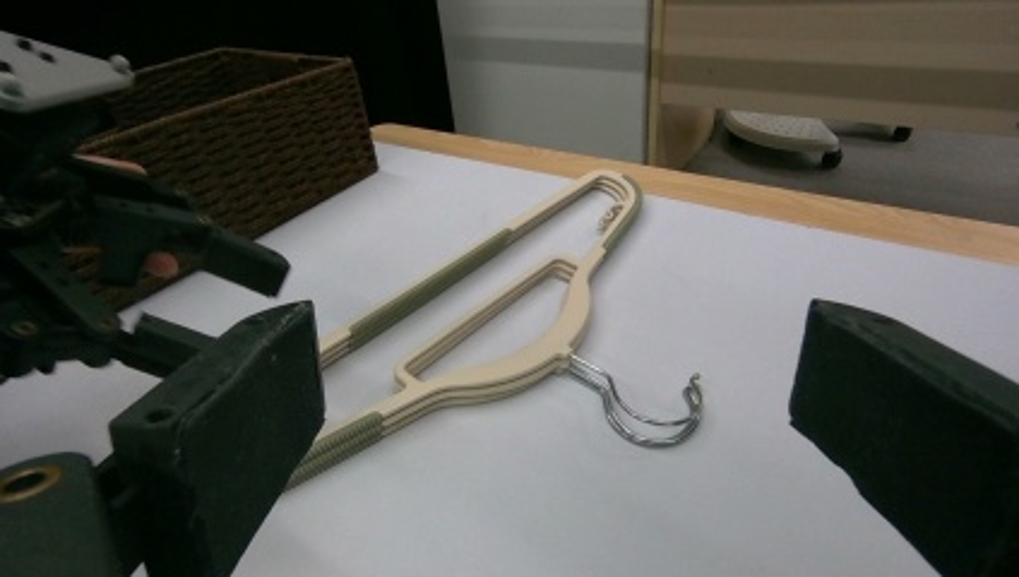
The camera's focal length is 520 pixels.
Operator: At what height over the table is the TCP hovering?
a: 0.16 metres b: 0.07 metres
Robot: a
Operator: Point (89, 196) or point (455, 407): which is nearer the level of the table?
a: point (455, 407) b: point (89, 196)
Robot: a
